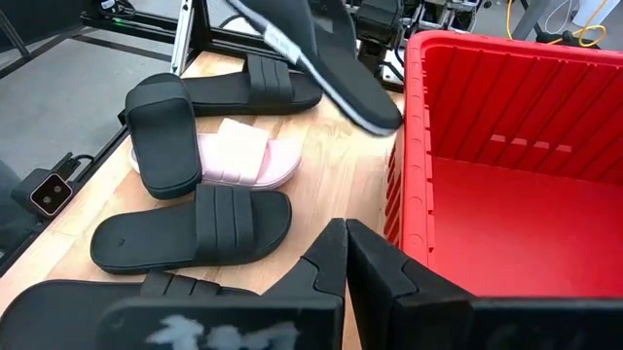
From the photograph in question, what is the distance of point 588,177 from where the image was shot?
50.0 cm

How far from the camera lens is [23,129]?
5.416 ft

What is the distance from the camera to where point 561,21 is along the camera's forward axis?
269.5 cm

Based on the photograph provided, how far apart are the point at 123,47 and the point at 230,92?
2196mm

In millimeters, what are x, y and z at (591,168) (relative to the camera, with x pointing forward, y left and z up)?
(486, -437, 14)

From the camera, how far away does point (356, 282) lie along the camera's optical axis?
0.086 meters

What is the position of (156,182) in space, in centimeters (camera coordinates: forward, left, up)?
(39.7, 19.8, -0.6)

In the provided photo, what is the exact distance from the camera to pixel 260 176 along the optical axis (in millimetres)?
447

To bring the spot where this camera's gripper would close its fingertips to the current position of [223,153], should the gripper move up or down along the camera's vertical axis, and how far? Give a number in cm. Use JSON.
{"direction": "up", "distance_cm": 5.3}

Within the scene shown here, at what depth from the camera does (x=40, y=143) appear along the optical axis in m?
1.608

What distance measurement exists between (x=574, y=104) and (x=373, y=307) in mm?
497

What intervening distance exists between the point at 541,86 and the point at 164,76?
552 millimetres

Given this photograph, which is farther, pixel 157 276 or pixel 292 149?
pixel 292 149

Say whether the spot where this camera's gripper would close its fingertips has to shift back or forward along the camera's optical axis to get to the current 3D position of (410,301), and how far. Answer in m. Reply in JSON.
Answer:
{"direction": "back", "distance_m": 0.054}

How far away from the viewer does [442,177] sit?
1.655 feet

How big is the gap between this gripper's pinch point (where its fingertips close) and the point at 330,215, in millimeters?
346

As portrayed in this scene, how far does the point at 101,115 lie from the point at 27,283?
5.718 ft

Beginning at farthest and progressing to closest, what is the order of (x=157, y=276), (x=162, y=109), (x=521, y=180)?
(x=521, y=180), (x=162, y=109), (x=157, y=276)

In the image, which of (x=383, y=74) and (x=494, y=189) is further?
(x=383, y=74)

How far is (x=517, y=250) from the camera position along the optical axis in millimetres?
426

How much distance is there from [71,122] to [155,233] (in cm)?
180.2

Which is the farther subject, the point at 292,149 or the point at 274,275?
the point at 292,149

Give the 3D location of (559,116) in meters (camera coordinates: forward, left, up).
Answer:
(0.432, -0.343, 0.086)

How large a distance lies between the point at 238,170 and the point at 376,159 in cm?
23.1

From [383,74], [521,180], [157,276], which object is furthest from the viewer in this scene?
[383,74]

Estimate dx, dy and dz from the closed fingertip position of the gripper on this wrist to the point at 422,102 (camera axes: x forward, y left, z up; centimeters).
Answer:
(20.0, -9.8, 9.3)

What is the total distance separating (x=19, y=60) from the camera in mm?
1990
